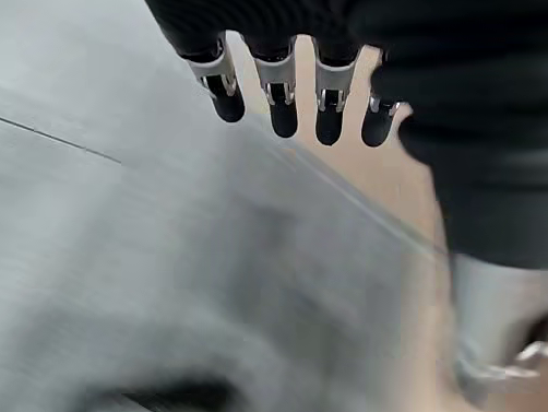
If I'm looking through this camera, how far away is pixel (222,279)?
=> approx. 17.7 inches
How far away from the viewer does pixel (219,96) sit?
=> approx. 5.9 inches
How far from the camera would you say pixel (141,259) is?
=> approx. 17.2 inches
Looking at this photo, what's the depth of pixel (195,214)?
=> approx. 18.5 inches
So how far is pixel (219,96) from pixel (222,279)?
=> approx. 13.2 inches
Which has more distance from the camera: pixel (391,114) or pixel (171,398)?
=> pixel (171,398)
